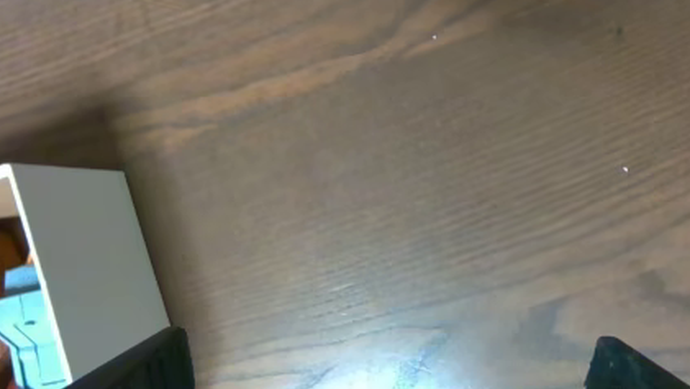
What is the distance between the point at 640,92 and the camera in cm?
32.0

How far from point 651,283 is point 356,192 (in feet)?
0.64

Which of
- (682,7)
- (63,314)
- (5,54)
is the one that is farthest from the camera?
(5,54)

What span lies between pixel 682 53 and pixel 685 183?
0.08 m

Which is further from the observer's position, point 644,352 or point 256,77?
point 256,77

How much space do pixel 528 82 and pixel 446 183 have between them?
84 millimetres

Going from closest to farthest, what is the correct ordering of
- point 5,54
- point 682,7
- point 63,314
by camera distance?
1. point 63,314
2. point 682,7
3. point 5,54

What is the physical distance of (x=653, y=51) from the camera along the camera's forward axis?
0.32 meters

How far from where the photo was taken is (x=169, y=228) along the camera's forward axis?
1.270ft

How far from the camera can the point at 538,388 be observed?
1.085 feet

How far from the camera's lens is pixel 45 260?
293 mm

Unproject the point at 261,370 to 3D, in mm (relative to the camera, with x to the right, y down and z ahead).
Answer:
(-56, 119, 370)

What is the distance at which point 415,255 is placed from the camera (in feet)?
1.15

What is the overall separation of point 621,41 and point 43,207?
1.177 feet

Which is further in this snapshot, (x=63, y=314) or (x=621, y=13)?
(x=621, y=13)

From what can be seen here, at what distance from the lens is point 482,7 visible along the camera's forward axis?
34.3 cm

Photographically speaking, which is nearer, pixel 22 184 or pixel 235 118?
pixel 22 184

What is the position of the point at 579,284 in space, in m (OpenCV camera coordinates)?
(0.148, 0.057, 0.326)

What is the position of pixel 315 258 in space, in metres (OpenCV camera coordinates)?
(-0.019, 0.043, 0.364)

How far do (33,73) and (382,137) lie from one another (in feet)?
0.89

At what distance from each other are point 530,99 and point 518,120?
0.051 feet

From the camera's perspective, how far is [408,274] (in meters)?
0.35

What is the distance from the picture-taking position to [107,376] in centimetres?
7.5
